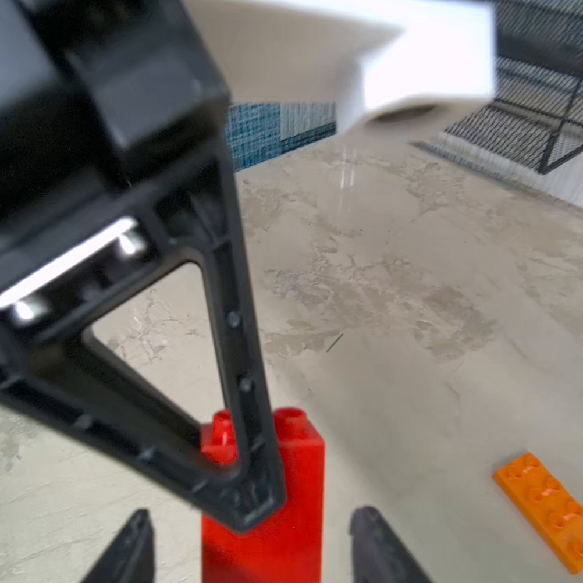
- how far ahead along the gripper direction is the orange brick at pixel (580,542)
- 3.8 inches
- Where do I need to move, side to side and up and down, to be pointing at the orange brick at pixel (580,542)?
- 7.9 inches to the right, 5.5 inches down
